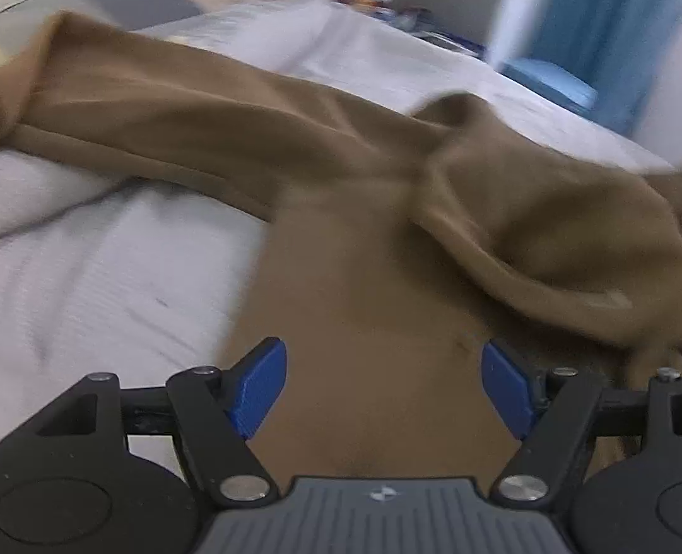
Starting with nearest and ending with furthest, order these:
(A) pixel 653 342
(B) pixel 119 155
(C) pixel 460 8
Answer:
(A) pixel 653 342
(B) pixel 119 155
(C) pixel 460 8

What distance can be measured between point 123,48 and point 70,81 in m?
0.068

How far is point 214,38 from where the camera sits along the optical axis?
1.720 feet

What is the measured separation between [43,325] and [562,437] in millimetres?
337

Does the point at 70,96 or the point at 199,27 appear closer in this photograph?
the point at 70,96

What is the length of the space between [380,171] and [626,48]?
1.264 m

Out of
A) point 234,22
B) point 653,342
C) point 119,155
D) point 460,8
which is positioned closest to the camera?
point 653,342

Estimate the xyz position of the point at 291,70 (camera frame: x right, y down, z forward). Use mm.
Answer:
(-76, -293, 632)

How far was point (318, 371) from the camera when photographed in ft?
1.023

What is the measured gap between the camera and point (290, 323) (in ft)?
1.097

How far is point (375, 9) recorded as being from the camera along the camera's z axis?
48.73 inches

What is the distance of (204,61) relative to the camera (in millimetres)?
443

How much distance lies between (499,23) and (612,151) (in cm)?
82.3

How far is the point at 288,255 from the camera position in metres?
0.371

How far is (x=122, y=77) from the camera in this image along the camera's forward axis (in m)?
0.406

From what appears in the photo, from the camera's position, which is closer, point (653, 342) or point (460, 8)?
point (653, 342)

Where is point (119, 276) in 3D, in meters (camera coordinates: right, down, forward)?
(-0.171, 0.002, 0.338)

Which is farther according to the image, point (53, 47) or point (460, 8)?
point (460, 8)

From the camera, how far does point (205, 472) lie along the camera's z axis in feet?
0.223

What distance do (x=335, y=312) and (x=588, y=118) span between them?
4.507ft

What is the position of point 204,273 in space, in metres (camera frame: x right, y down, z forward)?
(-0.110, -0.002, 0.373)

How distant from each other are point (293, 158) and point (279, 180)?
0.026 meters

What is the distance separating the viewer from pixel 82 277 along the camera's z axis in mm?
320
